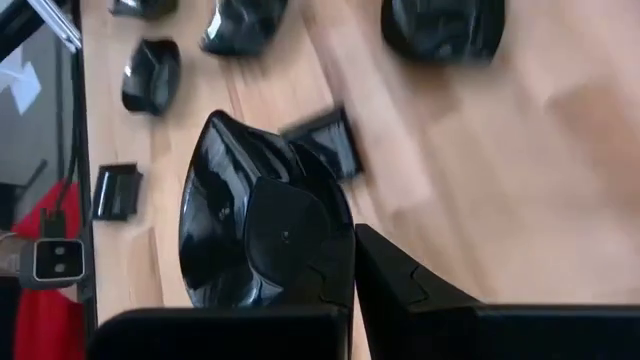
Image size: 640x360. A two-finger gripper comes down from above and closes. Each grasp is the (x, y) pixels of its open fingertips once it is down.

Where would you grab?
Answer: [[114, 228], [125, 159]]

